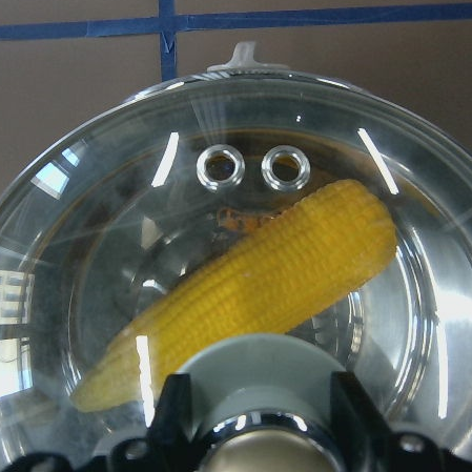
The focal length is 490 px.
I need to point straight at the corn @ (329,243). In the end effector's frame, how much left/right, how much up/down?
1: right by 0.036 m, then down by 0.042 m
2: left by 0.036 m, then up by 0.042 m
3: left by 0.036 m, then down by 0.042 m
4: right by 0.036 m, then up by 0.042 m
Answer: 4: right by 0.036 m, then up by 0.042 m
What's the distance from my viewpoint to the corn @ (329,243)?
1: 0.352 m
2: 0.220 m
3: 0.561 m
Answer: 2: 0.220 m
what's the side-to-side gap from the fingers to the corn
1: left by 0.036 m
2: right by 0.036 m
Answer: 2: right by 0.036 m
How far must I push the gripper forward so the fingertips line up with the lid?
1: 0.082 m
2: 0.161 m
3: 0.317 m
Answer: 1: 0.082 m
